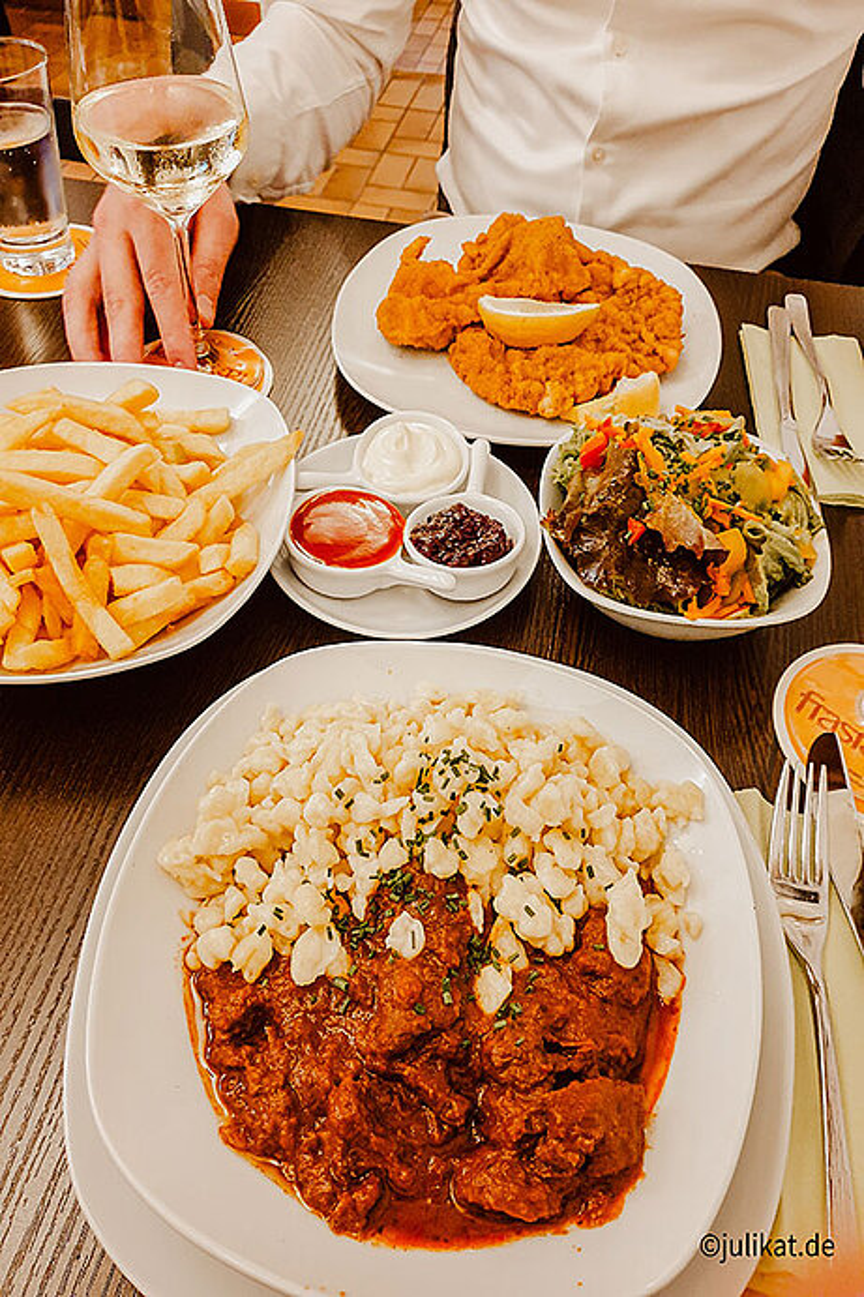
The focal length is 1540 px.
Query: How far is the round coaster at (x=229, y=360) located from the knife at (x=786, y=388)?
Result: 39.8 cm.
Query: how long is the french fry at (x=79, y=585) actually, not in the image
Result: 9.4 cm.
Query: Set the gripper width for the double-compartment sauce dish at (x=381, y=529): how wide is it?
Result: 14.3 cm.
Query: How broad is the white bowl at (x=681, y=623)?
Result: 16.2 cm.
